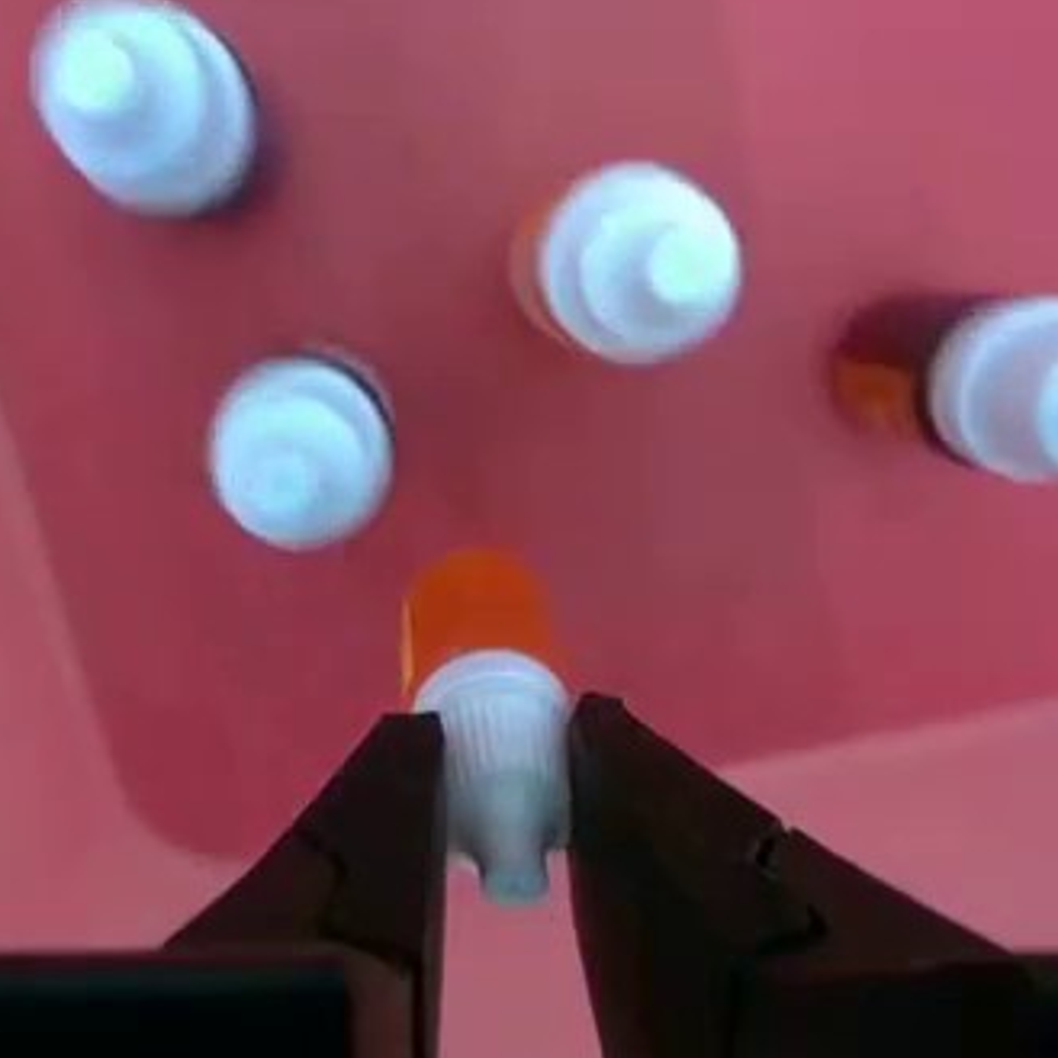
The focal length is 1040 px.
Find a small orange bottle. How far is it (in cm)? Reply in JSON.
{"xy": [477, 631], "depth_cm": 11.6}
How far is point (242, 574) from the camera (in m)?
0.141
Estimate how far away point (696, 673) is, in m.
0.146
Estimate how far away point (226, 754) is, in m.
0.148
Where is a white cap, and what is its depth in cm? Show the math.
Pixel: (143, 91)
Opposite edges: (77, 168), (212, 33)
Apparent size = sqrt((212 - 77)^2 + (168 - 33)^2) = 191 px
Real size ≈ 1.7 cm
Distance from the camera = focal length * real size / apparent size = 1040 * 1.7 / 191 = 9.3 cm
